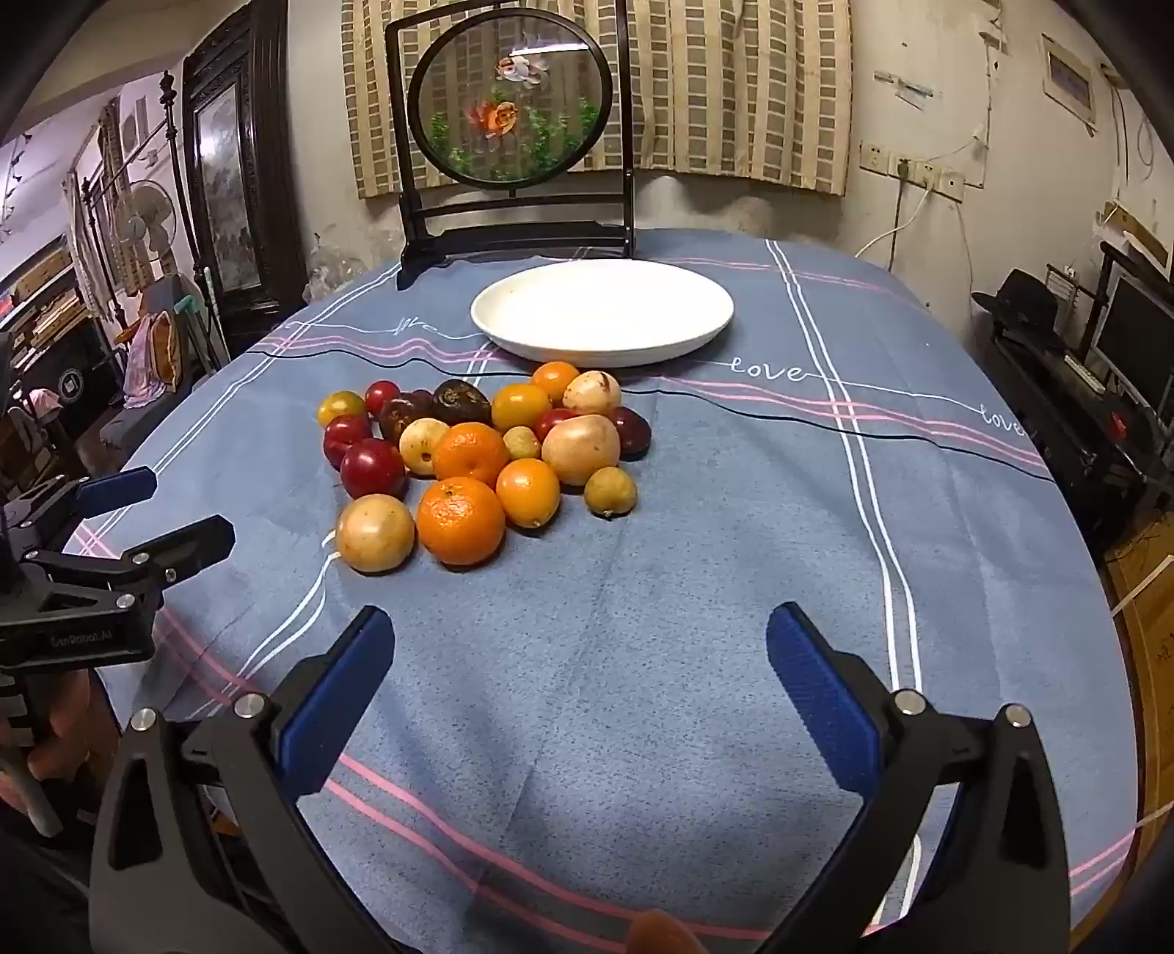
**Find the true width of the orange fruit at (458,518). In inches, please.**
Something like 1.8 inches.

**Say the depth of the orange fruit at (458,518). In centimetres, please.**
Approximately 21.2 centimetres.

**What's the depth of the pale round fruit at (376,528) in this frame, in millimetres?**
I'd estimate 218 millimetres.

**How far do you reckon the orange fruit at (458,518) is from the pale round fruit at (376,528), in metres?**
The distance is about 0.049 metres.

